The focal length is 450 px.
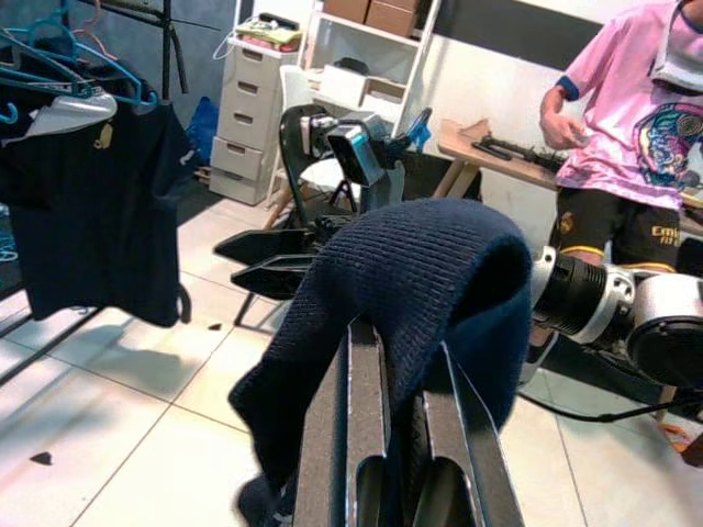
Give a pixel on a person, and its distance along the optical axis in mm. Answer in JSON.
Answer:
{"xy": [625, 133], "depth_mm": 1084}

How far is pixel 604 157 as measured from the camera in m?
1.090

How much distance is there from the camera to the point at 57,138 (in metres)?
0.792

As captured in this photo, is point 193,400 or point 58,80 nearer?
point 58,80

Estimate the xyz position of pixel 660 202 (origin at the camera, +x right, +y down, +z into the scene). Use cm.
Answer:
(72.6, -14.2, 105.5)

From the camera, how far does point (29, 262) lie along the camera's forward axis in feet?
2.924

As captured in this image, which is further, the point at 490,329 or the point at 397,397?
the point at 490,329

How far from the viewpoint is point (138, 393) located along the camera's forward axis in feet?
3.503

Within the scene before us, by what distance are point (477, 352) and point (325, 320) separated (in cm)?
3.8

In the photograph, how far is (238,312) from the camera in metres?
1.451

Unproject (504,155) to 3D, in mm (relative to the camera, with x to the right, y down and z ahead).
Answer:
(411, -295, 1227)

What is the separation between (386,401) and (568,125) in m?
1.245

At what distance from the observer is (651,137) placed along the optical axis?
1.066 meters

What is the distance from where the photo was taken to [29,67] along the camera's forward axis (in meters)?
0.737

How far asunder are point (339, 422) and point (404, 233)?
0.143 ft

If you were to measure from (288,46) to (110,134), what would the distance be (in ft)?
3.567

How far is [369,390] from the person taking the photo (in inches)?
2.81

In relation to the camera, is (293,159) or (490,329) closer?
(490,329)
